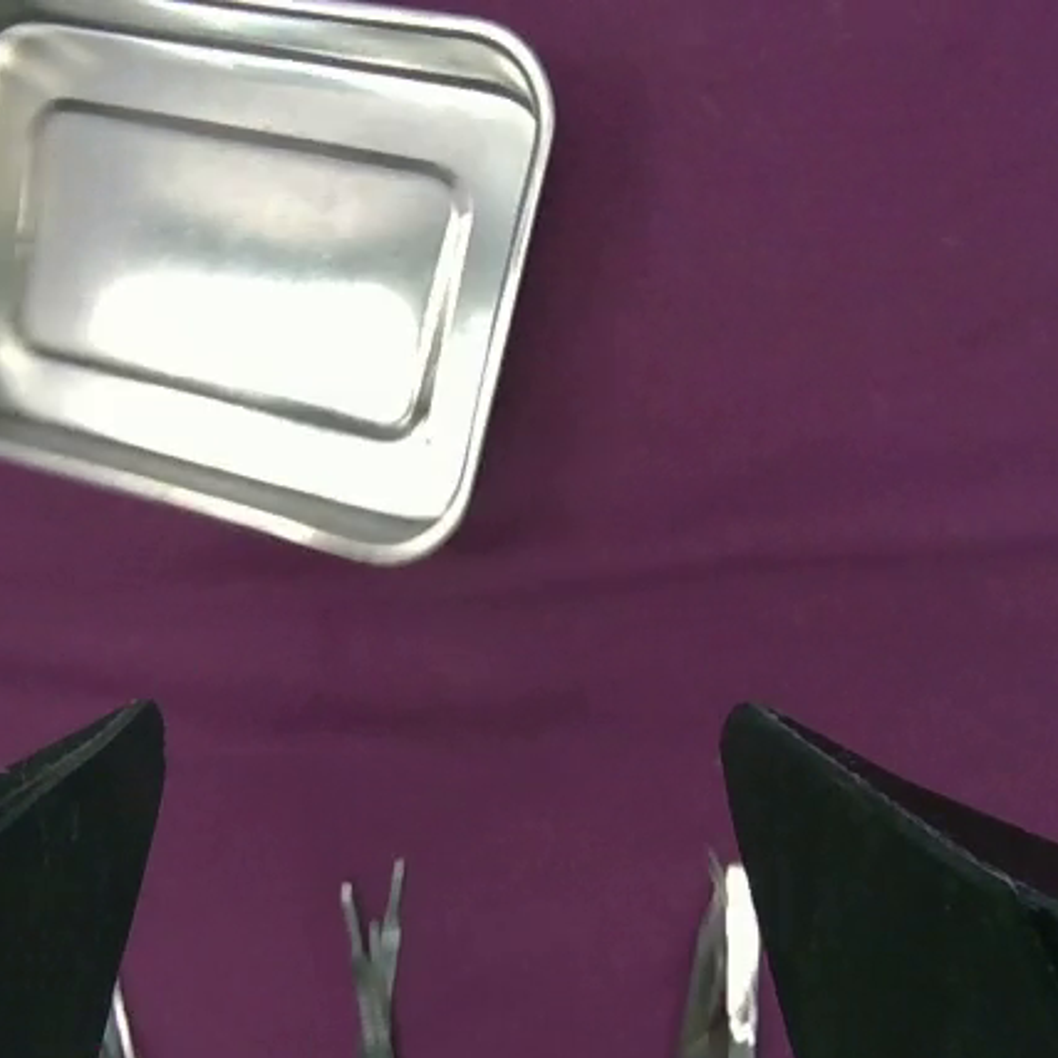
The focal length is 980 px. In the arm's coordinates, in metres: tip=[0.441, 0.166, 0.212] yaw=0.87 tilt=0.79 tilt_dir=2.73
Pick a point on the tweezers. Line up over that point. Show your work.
Tweezers: at (372, 1031)
Spot straight below the gripper: (607, 592)
Offset right in the picture ≈ -0.090 m
Offset up in the picture ≈ -0.182 m
Picture right, in the arm's axes = (cos(yaw), sin(yaw)) = (cos(0.87), sin(0.87)) = (0.645, 0.764)
Picture up, in the arm's axes = (-sin(yaw), cos(yaw)) = (-0.764, 0.645)
Move = offset right × picture right + offset up × picture up = -0.090 × (0.645, 0.764) + (-0.182) × (-0.764, 0.645) = (0.081, -0.186) m
Goal = tip + move = (0.441, 0.166) + (0.081, -0.186) = (0.522, -0.020) m
Length of the move = √(0.081² + (-0.186)²) = 0.203 m
Lined up before the move (within 0.02 m)? 0.203 ≥ 0.02, so no
